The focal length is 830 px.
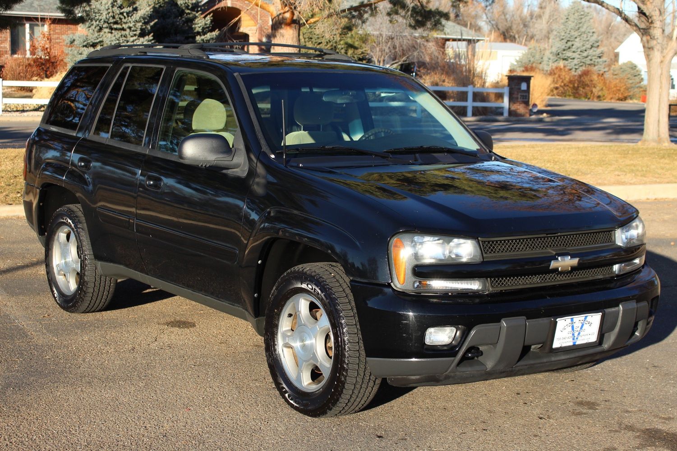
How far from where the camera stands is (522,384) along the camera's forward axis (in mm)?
4828

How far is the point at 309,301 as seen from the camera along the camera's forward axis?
4.27 m

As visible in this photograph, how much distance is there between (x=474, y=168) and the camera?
4.93 metres

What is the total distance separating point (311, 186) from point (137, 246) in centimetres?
163

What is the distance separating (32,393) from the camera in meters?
4.51

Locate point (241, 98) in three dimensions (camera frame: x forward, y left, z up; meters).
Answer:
(4.86, 0.57, 0.74)

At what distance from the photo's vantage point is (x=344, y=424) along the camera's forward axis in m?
4.18

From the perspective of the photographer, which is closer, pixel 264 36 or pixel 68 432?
pixel 68 432

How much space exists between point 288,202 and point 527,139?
18975 mm

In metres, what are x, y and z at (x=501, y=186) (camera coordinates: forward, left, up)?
(4.54, -0.89, 0.22)

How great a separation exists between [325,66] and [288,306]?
6.13 feet

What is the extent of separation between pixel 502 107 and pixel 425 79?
4.77 meters

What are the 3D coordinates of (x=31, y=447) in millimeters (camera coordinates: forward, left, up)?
(3838, 1423, -1031)

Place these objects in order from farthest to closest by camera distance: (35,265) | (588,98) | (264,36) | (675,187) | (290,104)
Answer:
(588,98) → (264,36) → (675,187) → (35,265) → (290,104)

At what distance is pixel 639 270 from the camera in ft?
14.8

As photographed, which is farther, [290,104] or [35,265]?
[35,265]

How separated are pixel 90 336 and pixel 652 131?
17.0 metres

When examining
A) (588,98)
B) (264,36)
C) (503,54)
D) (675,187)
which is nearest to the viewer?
(675,187)

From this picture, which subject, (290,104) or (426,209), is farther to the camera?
(290,104)

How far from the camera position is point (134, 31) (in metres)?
28.0

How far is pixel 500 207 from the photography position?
4.14m

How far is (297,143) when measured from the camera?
4797 mm

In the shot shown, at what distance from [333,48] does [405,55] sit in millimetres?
12271
